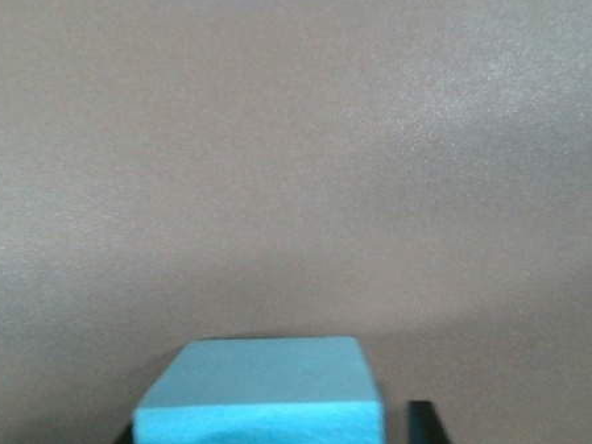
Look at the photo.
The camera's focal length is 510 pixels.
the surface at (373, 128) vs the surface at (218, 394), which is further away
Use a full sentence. Depth comparison of the surface at (373, 128) and the surface at (218, 394): the farther is the surface at (373, 128).
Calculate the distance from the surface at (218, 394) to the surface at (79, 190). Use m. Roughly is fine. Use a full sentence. The distance separating the surface at (218, 394) and the surface at (79, 190) is roughly 0.09 m.
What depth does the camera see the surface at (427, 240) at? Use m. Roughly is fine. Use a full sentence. From the viewpoint of this photo, the surface at (427, 240) is 0.18 m away.
